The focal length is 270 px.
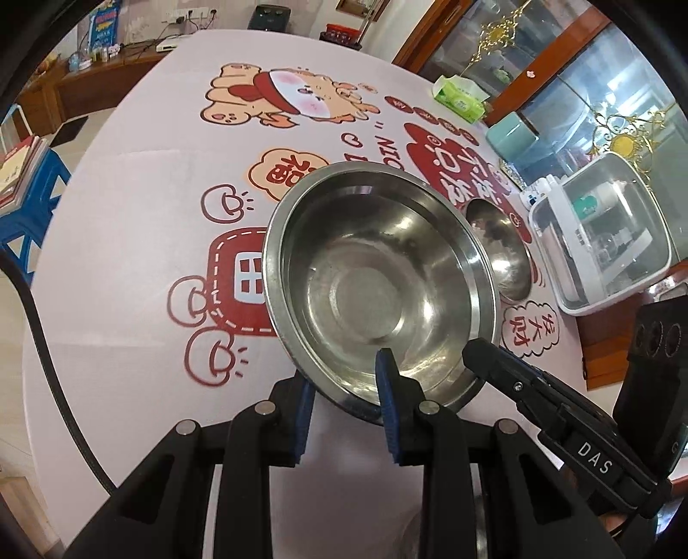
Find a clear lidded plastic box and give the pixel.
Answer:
(602, 232)

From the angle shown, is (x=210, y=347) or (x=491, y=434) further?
(x=210, y=347)

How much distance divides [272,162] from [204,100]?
0.16 meters

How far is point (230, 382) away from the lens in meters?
0.17

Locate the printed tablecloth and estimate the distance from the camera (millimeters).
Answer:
(141,241), 169 millimeters

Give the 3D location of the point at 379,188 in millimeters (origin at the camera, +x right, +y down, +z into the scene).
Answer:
(24, -66, 159)

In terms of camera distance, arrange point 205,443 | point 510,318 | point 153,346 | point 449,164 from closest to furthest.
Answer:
point 205,443 → point 153,346 → point 510,318 → point 449,164

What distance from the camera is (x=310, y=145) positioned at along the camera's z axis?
274 millimetres

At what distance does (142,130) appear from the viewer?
0.645ft

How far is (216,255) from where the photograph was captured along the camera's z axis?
0.631ft

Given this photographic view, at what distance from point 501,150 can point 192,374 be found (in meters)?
0.77

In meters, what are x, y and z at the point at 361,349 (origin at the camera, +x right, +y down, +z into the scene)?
(0.011, 0.035, 0.158)

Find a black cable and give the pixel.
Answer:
[42,344]

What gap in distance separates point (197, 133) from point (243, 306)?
21.1 centimetres

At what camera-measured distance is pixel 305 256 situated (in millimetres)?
150

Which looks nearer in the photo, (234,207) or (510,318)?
(234,207)

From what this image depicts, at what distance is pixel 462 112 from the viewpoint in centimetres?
52.9

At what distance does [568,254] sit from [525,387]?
43.8 cm

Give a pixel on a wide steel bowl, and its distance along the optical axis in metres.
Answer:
[379,293], 0.177 metres

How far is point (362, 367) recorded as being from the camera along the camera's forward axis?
15.0cm

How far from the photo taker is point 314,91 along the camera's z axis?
1.073 feet
